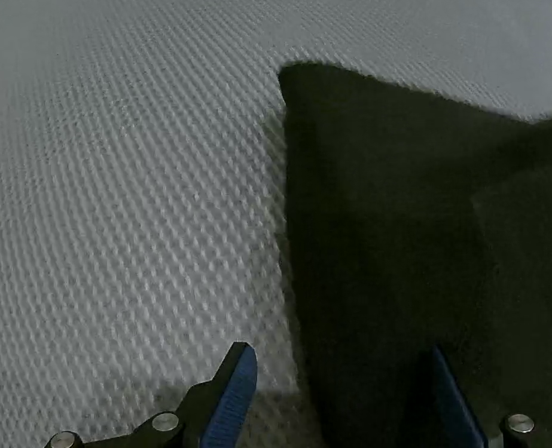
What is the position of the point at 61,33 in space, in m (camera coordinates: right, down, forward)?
(-0.162, -0.138, 0.209)

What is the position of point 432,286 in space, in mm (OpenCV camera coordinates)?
(54, 21, 119)

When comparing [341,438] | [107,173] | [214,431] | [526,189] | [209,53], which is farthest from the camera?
[209,53]

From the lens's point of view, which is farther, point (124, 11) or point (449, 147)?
point (124, 11)

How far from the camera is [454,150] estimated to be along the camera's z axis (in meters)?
0.139

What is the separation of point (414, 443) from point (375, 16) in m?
0.260

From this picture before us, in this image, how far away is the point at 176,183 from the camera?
6.38 inches

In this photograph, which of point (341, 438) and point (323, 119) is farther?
point (323, 119)

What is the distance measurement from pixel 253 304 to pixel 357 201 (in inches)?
2.24

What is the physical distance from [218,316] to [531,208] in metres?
0.140

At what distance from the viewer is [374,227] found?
0.126 metres

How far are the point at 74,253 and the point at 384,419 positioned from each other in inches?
5.57

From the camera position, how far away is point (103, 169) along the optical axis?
16.3 centimetres

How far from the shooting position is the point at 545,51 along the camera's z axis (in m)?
0.248

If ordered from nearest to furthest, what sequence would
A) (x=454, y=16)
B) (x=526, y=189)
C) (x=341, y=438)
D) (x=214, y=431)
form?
(x=214, y=431), (x=341, y=438), (x=526, y=189), (x=454, y=16)

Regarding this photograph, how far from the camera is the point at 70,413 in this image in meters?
0.120

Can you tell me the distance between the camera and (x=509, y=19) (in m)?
0.263

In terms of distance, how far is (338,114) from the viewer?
0.467 feet

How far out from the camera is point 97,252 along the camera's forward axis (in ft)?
0.485

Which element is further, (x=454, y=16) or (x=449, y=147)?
(x=454, y=16)

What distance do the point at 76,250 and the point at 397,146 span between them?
143 millimetres

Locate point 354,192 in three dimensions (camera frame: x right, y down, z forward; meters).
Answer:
(0.028, -0.011, 0.131)

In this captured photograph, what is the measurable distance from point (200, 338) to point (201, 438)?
0.067 meters
